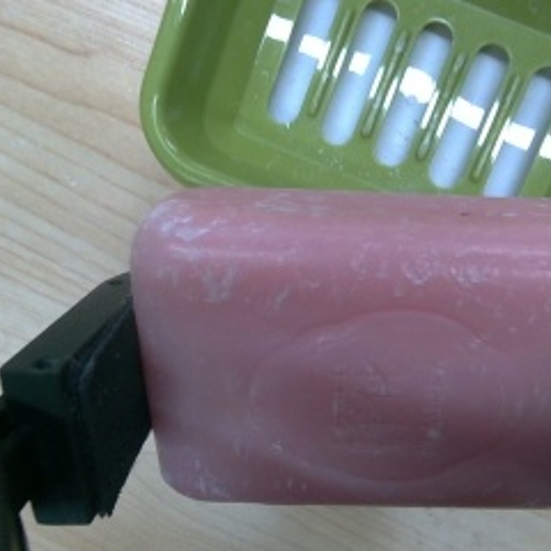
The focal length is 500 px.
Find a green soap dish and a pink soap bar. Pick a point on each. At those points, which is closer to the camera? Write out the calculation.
Green soap dish: at (499, 97), depth ≈ 13.8 cm
Pink soap bar: at (391, 338), depth ≈ 6.8 cm
Compare the depths: 6.8 < 13.8
Closer: pink soap bar
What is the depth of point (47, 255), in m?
0.173
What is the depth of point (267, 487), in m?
0.079
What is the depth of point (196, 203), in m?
0.069
